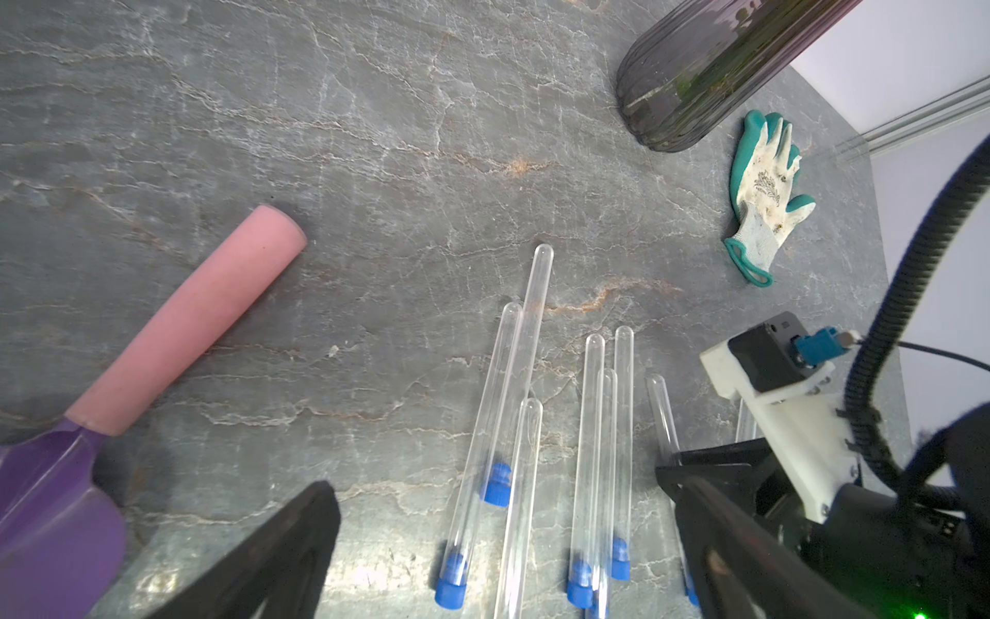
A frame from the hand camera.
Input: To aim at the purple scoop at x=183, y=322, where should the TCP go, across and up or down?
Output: 5.0 in left and 0.8 in up should do it.
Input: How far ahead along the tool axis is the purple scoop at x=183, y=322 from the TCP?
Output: 2.3 in from the fingertips.
